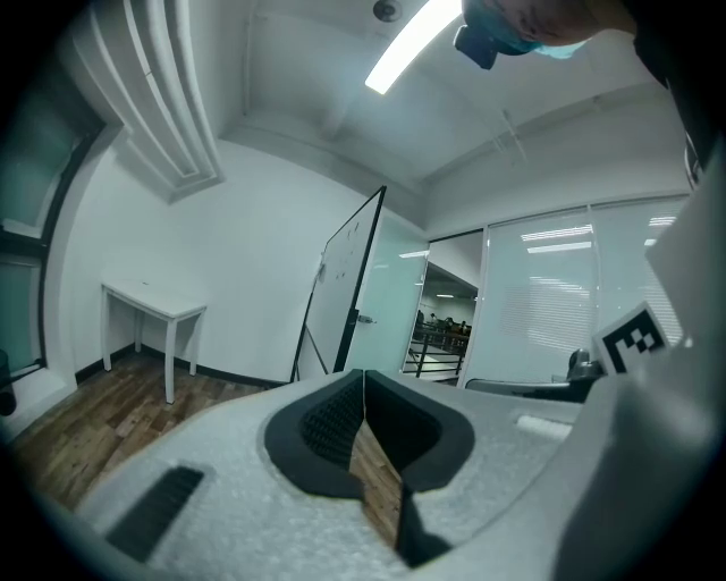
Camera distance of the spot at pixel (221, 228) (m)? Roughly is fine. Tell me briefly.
Close to 1.4 m.
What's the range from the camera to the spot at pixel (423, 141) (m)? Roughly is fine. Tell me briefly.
Approximately 1.9 m.
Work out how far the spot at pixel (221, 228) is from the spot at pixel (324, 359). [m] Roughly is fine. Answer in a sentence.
That's roughly 1.7 m.
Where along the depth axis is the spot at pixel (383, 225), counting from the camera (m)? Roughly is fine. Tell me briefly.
Depth: 2.2 m.
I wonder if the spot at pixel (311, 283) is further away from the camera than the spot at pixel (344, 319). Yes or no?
Yes
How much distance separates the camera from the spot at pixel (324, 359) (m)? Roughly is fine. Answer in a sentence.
The spot at pixel (324, 359) sits about 0.7 m away.
